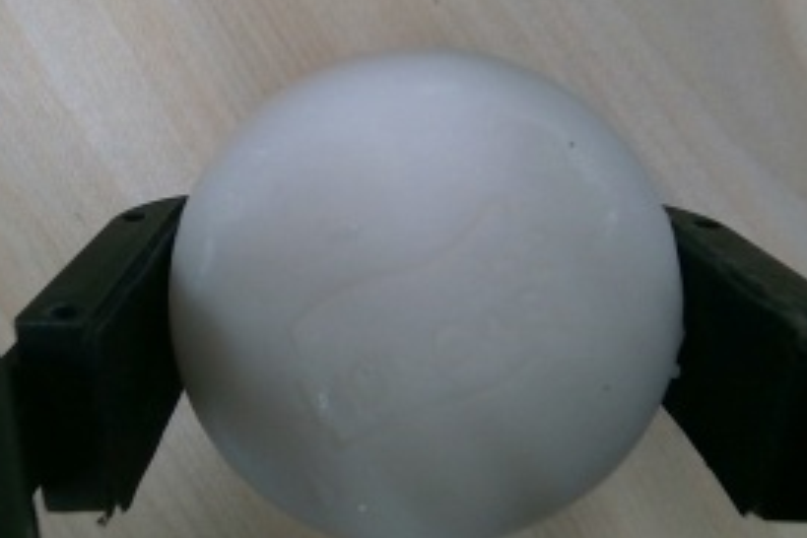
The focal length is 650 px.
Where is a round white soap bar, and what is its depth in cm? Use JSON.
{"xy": [427, 279], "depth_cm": 7.1}
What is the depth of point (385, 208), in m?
0.07
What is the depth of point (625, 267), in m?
0.07
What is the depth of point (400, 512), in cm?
7.4
